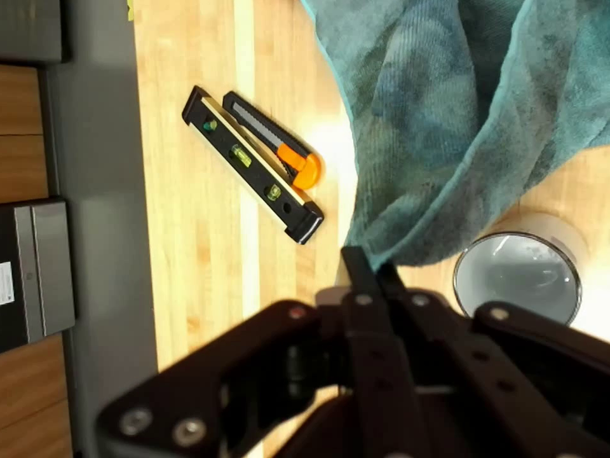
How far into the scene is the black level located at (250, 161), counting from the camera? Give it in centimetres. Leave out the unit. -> 51.0
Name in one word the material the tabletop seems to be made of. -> Wood
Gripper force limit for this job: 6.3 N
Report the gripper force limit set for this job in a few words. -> 6.3 N
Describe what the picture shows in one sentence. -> A black gripper is over a wooden tabletop holding a blue-green cloth, a small level, an orange and black utility knife and a round, pale container with a dark rim.
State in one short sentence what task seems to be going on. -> The gripper seems to be handling a blue-green cloth on a table.
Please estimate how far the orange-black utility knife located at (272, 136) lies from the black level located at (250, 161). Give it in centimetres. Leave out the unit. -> 4.0
